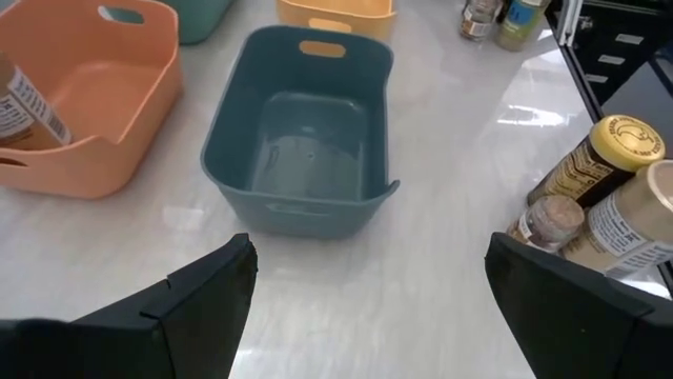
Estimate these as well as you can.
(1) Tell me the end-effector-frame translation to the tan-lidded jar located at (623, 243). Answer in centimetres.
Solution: right: 19.8, then down: 6.4, then forward: 12.4
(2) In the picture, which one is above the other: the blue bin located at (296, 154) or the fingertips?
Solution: the blue bin located at (296, 154)
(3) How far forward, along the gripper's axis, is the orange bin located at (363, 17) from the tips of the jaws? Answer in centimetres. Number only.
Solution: 31.2
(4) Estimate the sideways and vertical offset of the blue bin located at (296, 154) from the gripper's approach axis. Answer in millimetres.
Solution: left: 55, then down: 26
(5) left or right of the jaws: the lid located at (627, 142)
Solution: right
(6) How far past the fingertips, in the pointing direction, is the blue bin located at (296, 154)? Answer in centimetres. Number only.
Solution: 24.2
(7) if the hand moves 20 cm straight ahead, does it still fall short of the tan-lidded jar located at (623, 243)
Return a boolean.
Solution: false
